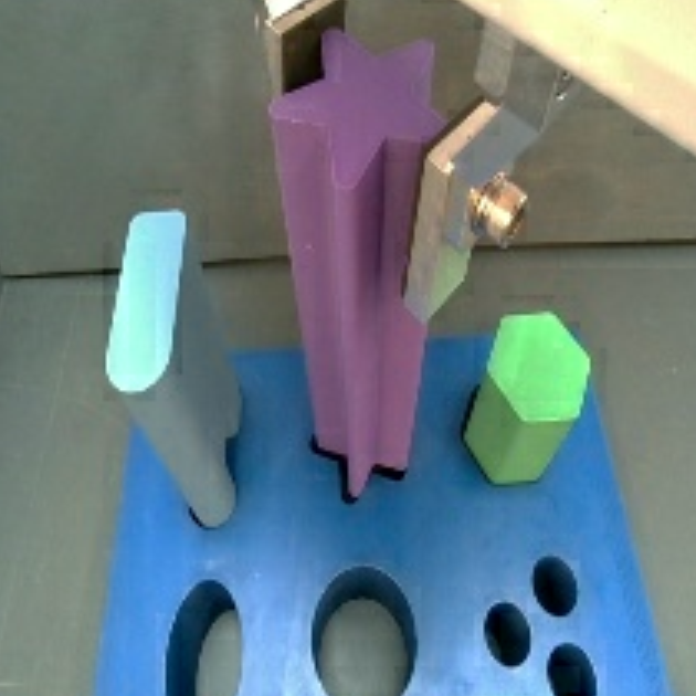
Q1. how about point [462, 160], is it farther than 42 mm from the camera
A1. yes

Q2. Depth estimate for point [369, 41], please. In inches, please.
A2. 12.5

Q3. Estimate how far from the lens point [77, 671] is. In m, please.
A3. 0.257

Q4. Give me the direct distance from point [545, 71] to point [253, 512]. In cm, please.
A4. 19.0

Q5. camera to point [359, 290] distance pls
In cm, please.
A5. 14.0

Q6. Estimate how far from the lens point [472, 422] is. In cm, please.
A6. 23.6

